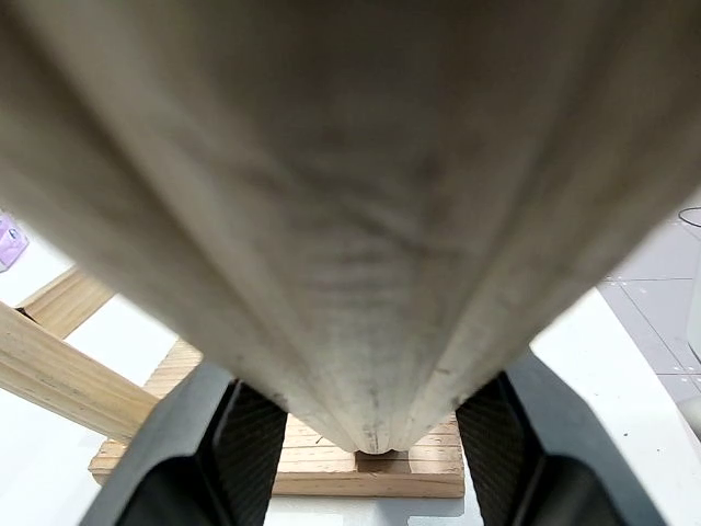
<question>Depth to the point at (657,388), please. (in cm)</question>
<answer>23.7</answer>
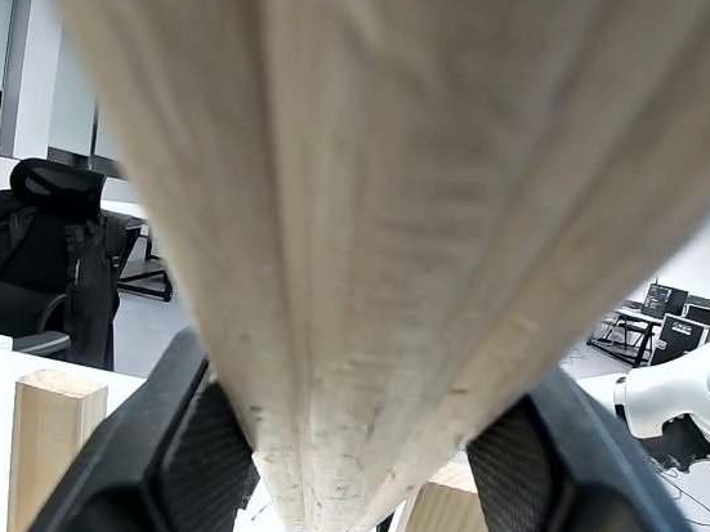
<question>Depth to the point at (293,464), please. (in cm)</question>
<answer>8.0</answer>
